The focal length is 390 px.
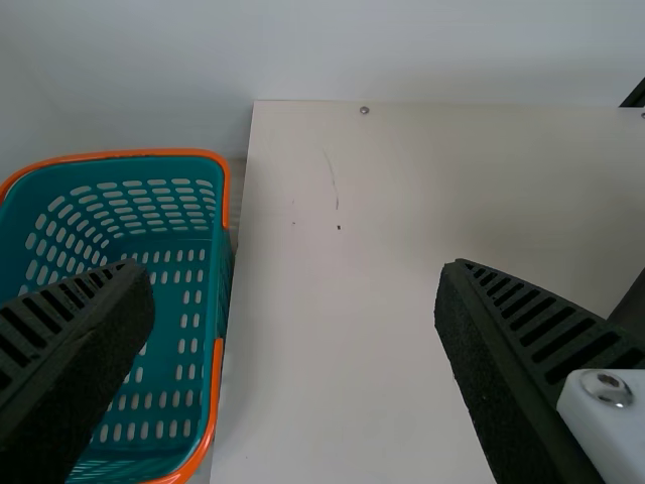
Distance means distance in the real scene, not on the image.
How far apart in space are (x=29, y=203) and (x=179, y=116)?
260 mm

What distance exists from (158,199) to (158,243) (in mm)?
92

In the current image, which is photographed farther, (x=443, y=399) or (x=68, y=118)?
(x=68, y=118)

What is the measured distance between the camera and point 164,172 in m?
0.49

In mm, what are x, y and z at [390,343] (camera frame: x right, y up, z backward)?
(76, -119, -436)

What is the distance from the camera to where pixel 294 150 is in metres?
0.56

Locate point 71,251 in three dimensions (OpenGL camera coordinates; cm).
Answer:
(-33.5, -2.1, -51.9)

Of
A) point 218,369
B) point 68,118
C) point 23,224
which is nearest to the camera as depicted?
point 218,369

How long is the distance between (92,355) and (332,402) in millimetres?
362

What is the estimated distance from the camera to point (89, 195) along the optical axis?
20.01 inches

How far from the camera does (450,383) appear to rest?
418 mm

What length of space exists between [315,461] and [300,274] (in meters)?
0.20

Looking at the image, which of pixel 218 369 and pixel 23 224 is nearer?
pixel 218 369

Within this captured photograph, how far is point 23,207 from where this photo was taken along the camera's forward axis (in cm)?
44.5

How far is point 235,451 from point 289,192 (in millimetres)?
307

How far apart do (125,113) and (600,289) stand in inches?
28.23

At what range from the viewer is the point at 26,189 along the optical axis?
44.7 centimetres

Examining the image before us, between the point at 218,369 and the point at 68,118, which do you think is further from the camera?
the point at 68,118

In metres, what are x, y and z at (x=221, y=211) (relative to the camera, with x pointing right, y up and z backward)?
(-0.111, 0.027, -0.432)

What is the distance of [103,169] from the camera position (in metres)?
0.48

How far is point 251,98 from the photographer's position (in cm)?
59.7

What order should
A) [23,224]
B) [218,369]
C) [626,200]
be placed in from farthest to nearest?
[626,200], [23,224], [218,369]

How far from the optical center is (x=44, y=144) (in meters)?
0.62
